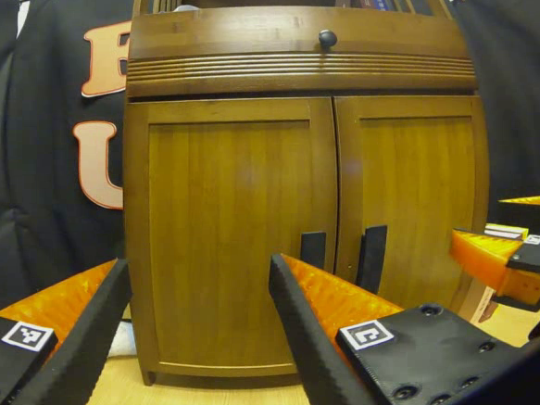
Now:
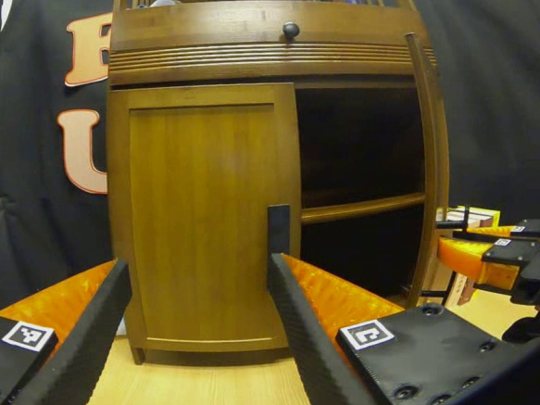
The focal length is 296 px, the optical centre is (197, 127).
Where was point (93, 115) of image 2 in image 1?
[110, 127]
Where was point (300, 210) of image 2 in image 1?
[334, 234]
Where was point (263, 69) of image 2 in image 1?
[296, 82]
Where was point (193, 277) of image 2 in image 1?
[214, 307]
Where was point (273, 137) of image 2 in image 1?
[308, 157]
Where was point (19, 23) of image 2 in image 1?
[36, 31]
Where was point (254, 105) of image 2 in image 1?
[287, 121]
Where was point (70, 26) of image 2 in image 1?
[88, 34]
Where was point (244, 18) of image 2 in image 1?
[275, 25]
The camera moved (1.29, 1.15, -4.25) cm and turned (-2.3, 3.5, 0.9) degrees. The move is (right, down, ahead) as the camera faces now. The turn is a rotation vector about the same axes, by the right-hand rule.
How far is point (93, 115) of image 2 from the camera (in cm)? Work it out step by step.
Match in image 1: (110, 127)
Lens distortion: small
With the camera's turn undone = (110, 127) rotated by (2.3, -3.5, -0.9) degrees = (90, 117)
Disparity in x = 90 − 93 = -3 px, too small to triangulate
Estimated depth ≈ 92.1 cm
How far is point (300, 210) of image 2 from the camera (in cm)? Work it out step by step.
Match in image 1: (334, 234)
Lens distortion: too large to triangulate
Estimated depth ≈ 39.6 cm
